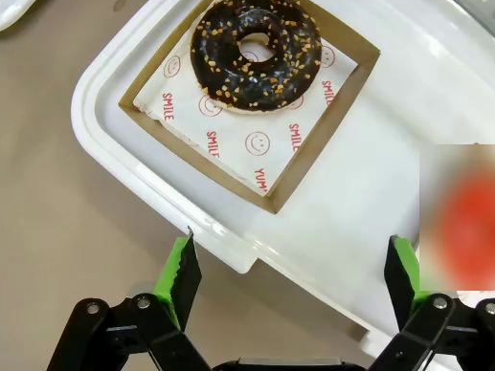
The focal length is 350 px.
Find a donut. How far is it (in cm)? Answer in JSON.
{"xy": [238, 83], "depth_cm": 22.1}
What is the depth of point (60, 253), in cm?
22.2
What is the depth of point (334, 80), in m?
0.27
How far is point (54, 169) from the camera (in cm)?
23.1
